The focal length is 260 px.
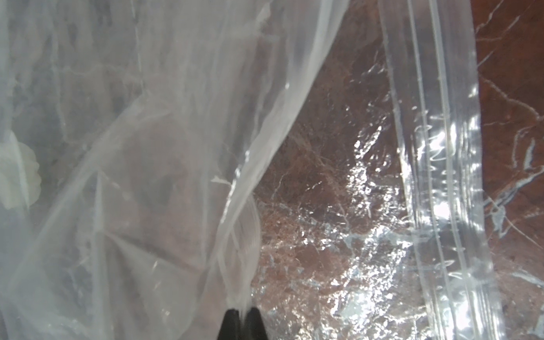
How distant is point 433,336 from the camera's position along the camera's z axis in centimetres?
13.8

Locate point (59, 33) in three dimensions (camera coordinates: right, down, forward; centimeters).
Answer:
(-13.4, -8.0, 15.4)

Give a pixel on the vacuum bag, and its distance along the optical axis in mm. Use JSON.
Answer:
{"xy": [115, 103], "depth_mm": 155}

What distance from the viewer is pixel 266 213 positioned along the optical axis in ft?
0.48

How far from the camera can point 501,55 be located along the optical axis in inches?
4.83

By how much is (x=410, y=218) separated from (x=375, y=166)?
0.03 m

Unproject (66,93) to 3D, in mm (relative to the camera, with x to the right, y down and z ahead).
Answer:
(-132, -46, 158)

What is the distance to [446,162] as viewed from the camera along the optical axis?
0.13 m

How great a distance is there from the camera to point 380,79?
0.13m

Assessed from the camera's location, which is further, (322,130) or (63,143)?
(63,143)

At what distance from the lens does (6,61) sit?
162mm

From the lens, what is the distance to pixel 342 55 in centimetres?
13.1

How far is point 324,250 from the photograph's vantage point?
14.2 cm

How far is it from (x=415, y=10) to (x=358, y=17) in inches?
0.94

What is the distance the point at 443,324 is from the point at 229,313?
0.366 feet

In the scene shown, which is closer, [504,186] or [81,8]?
[504,186]

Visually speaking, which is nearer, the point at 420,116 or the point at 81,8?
the point at 420,116

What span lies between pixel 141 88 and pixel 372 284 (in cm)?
16.4
